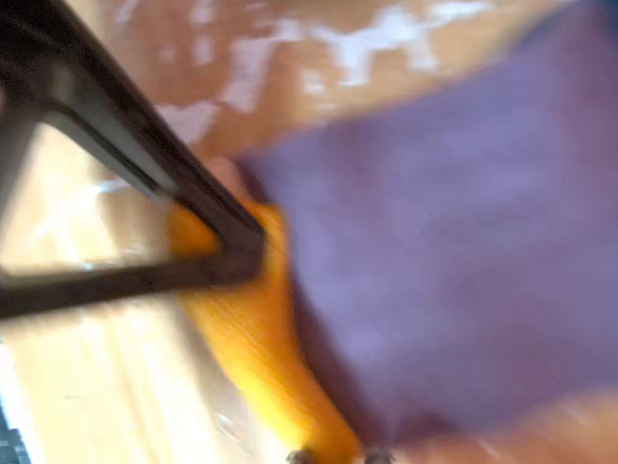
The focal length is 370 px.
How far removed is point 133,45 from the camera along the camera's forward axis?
0.143 m

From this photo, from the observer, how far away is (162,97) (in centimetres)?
14.0

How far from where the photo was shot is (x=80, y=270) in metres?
0.078

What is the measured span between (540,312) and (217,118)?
11.8 cm

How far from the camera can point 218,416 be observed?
13.8 cm

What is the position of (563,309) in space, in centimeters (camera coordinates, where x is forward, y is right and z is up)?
(9.9, 7.3, -2.1)

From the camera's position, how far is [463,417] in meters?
0.109

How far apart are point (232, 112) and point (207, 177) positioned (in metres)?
0.037

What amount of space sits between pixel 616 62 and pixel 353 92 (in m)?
0.071

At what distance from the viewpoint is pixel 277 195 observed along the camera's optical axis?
0.415 ft

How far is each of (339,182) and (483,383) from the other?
7.3 centimetres

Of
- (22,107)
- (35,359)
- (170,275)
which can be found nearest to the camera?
(22,107)

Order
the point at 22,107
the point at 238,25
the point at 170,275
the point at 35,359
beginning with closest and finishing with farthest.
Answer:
1. the point at 22,107
2. the point at 170,275
3. the point at 238,25
4. the point at 35,359

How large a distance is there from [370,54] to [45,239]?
0.143 meters

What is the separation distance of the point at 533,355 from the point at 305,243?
0.077 metres

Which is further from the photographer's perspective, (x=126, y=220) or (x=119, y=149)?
(x=126, y=220)

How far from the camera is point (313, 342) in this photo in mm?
124

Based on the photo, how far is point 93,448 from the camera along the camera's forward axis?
15.7 cm

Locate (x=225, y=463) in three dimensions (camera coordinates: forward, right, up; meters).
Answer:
(0.137, -0.031, -0.081)

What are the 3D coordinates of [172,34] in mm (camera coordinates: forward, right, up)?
(137, -46, 63)

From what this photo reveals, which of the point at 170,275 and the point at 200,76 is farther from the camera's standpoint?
the point at 200,76

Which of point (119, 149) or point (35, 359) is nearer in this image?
point (119, 149)

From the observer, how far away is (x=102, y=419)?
0.155m
